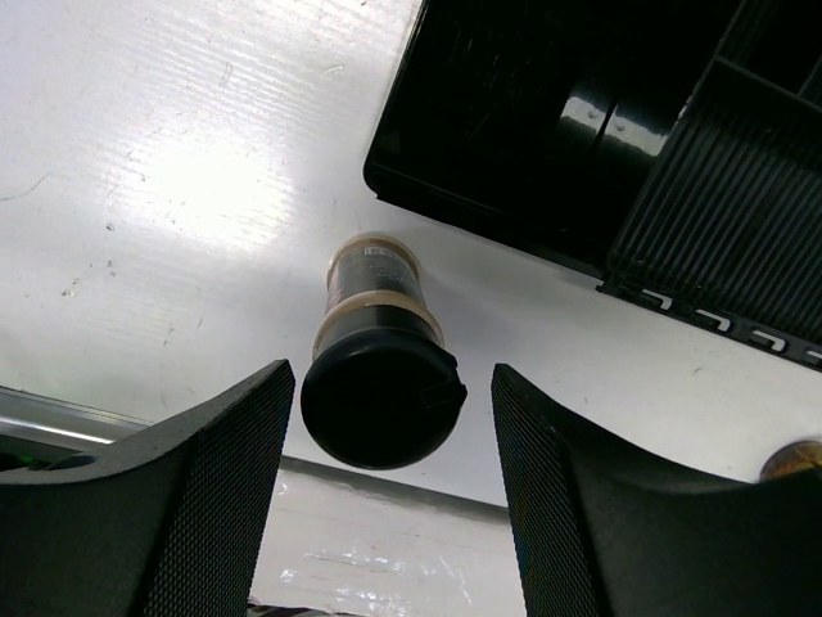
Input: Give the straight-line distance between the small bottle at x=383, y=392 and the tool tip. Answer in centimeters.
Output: About 3.2 centimeters from the small bottle at x=383, y=392.
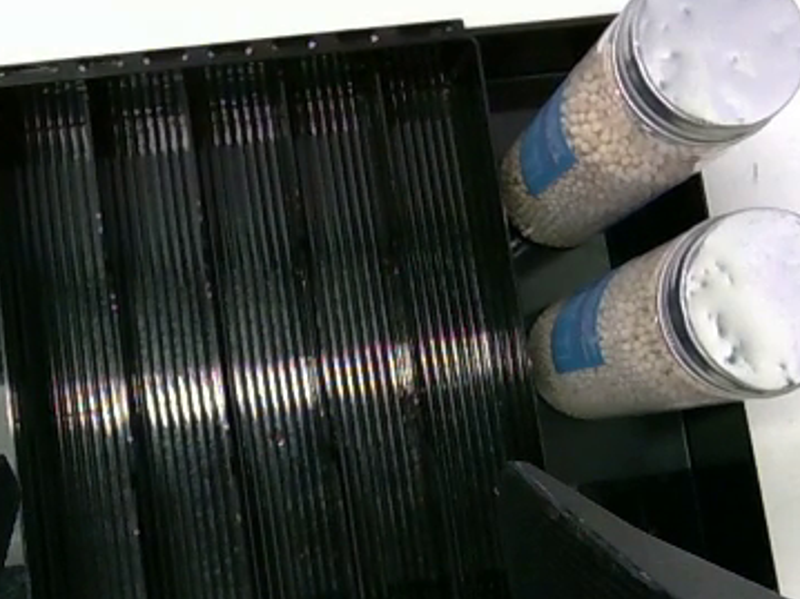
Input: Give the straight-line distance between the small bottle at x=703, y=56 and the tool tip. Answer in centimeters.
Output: About 21.0 centimeters from the small bottle at x=703, y=56.
